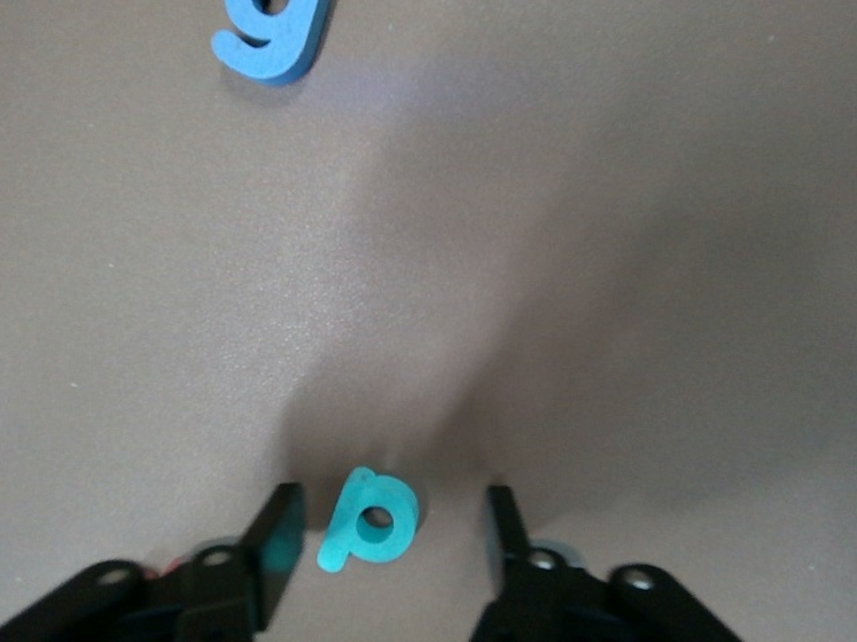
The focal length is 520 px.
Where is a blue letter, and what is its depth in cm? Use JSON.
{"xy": [276, 34], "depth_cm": 12.9}
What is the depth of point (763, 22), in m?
0.128
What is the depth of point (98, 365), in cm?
15.7
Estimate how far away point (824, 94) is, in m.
0.130
